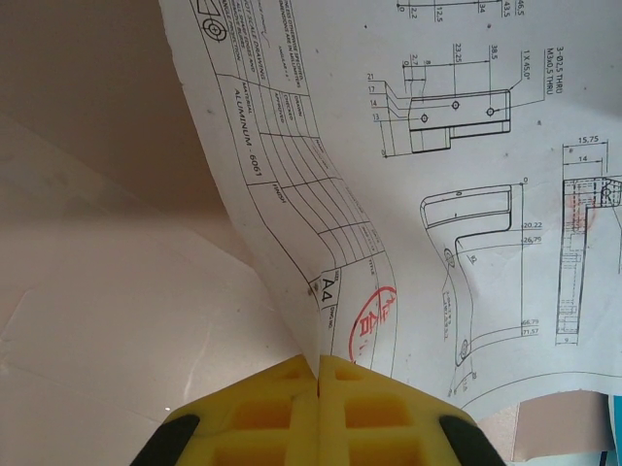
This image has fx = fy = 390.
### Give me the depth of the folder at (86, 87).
Approx. 5.1in.

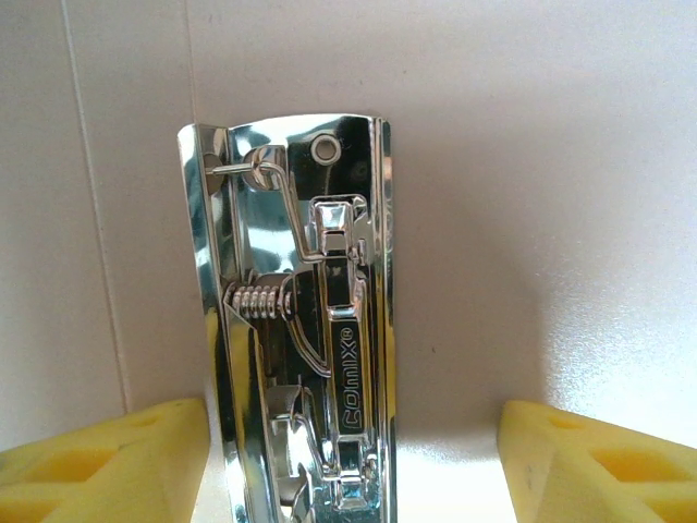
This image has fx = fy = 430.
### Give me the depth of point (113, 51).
Approx. 3.0in.

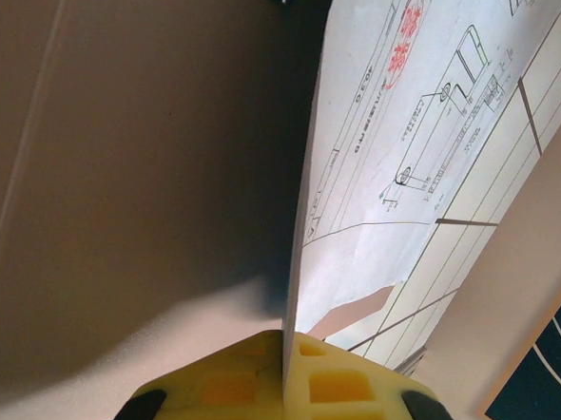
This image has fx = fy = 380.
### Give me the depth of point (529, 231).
Approx. 20.6in.

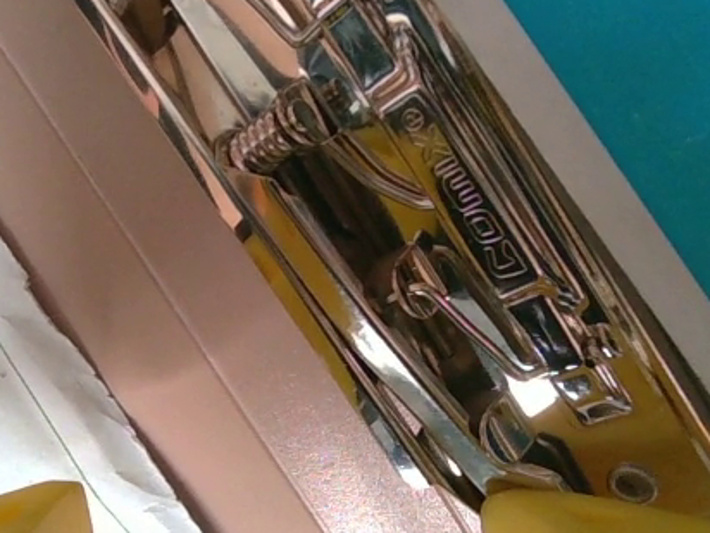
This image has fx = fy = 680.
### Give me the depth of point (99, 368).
Approx. 4.2in.

